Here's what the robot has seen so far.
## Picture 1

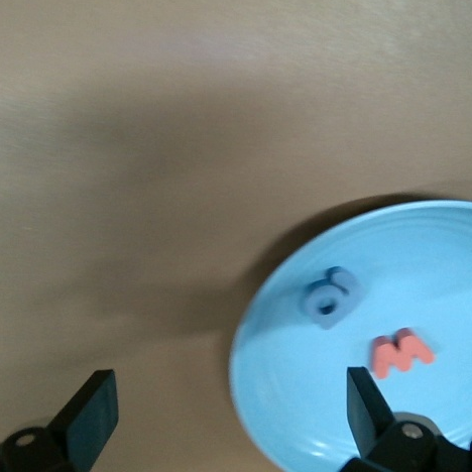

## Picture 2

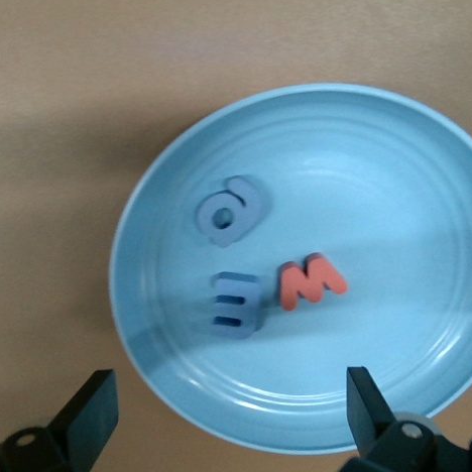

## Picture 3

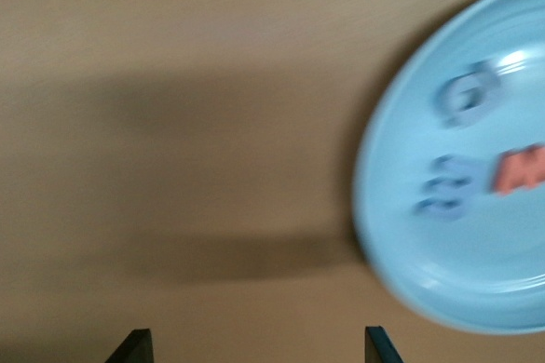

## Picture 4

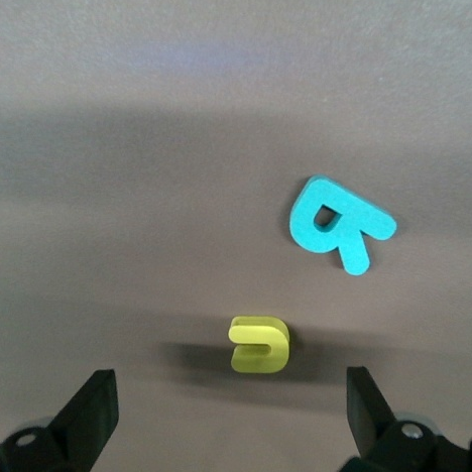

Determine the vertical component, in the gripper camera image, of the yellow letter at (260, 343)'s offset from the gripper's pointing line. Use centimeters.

up 1.6

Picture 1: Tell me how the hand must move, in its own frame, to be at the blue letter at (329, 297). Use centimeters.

right 4.9 / up 1.9 / forward 4.8

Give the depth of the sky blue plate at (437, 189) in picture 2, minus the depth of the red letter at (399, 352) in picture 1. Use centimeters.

-3.5

